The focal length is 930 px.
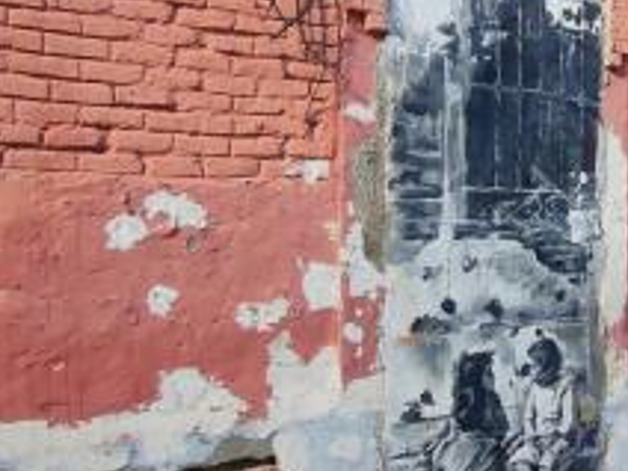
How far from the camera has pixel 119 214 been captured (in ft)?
10.6

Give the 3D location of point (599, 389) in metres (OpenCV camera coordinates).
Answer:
(1.31, 0.71, 4.14)

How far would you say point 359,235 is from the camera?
11.7 feet

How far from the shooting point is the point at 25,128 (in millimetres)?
3100

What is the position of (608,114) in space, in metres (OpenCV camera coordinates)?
(1.37, -0.57, 4.16)

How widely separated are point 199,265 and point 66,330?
46 centimetres

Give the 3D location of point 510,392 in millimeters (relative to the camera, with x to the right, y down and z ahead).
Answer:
(838, 669, 3892)

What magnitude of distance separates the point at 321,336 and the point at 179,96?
3.25 feet

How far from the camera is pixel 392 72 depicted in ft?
11.9

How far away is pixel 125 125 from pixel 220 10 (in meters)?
0.53

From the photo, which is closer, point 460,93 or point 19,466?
point 19,466

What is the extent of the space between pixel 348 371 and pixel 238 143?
0.93m

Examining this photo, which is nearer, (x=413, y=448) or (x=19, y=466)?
(x=19, y=466)

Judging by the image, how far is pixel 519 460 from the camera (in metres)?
3.91

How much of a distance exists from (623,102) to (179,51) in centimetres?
209

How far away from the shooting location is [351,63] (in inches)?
141

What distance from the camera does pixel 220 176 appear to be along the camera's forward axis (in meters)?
3.36

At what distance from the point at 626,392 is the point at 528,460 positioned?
2.13 feet

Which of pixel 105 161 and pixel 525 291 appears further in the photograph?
pixel 525 291

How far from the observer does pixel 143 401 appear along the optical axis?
3.26 m

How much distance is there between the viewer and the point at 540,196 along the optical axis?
3963 mm
